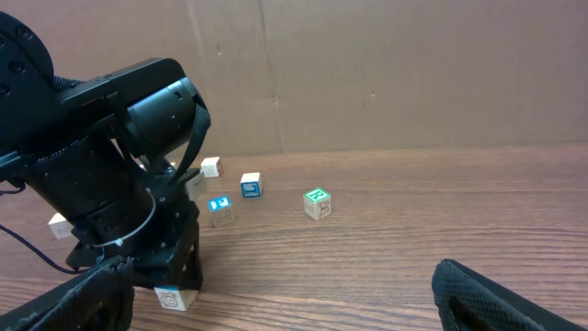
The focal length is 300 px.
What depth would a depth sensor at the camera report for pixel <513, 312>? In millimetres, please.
approximately 63 millimeters

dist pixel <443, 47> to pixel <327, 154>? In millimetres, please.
approximately 282 millimeters

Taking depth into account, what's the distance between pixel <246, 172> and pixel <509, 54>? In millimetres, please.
approximately 506 millimeters

